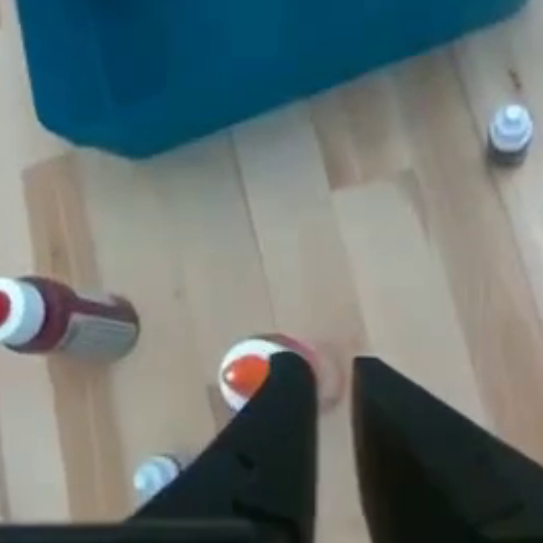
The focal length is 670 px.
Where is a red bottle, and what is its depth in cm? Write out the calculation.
Pixel: (33, 315)
Edge pixels: (41, 352), (47, 280)
Span in pixels = √((47 - 41)² + (352 - 280)²) = 72 px
Actual span ≈ 3.2 cm
Distance from the camera = focal length × actual span / span in pixels = 670 × 3.2 / 72 = 29.8 cm
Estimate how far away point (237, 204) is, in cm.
36.0
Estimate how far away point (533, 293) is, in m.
0.31
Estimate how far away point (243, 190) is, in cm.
36.0
